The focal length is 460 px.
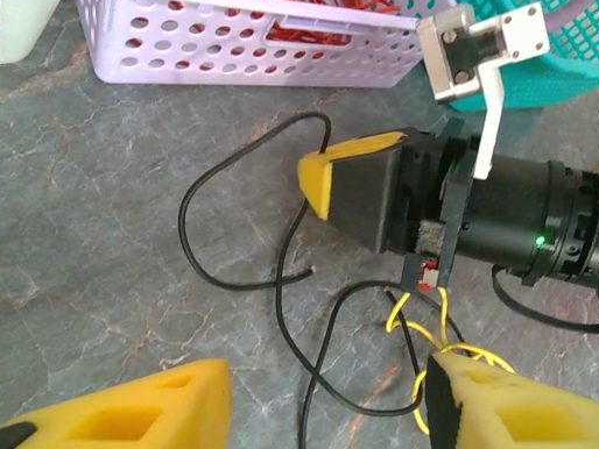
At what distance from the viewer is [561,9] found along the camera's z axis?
0.178 meters

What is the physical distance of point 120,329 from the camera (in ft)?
0.705

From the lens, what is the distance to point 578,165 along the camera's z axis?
490 millimetres

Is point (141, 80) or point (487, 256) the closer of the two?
point (487, 256)

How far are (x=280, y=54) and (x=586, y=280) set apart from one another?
214 millimetres

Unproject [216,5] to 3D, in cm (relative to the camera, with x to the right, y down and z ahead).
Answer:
(-4.0, -10.5, 21.6)

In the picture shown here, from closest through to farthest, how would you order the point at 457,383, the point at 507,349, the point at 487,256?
1. the point at 457,383
2. the point at 487,256
3. the point at 507,349

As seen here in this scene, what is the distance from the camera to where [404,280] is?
0.737 feet

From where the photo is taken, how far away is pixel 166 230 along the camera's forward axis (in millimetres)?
245

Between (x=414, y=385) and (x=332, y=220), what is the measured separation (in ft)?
0.366

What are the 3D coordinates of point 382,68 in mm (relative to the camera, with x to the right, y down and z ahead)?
(64, -120, 345)

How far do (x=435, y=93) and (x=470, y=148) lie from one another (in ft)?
0.125

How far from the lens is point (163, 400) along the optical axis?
74mm

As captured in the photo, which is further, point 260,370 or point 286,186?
point 286,186

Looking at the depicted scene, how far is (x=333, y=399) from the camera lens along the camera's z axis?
247mm

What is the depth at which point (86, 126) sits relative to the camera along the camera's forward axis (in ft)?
0.816

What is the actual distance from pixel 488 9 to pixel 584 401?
0.341 m

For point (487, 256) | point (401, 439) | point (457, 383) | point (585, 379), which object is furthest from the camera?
point (585, 379)

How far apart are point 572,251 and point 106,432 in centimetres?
20.2

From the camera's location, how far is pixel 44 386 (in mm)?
193

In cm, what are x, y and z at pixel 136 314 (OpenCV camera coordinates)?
(-7.6, 4.2, 22.1)

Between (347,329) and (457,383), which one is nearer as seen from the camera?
(457,383)

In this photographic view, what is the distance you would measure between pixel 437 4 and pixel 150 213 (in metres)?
0.260
